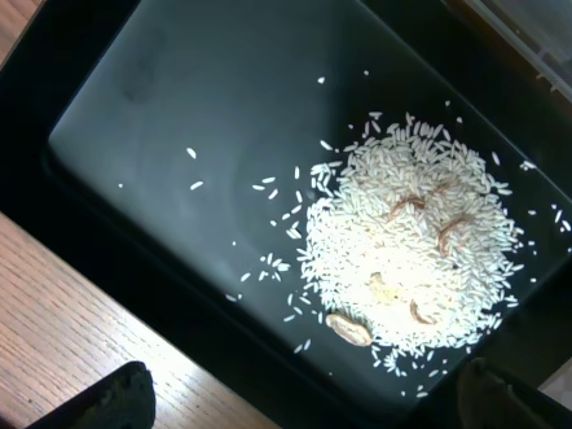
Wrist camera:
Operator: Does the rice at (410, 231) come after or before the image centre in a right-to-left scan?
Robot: Before.
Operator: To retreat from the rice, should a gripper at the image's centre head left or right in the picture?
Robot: Left.
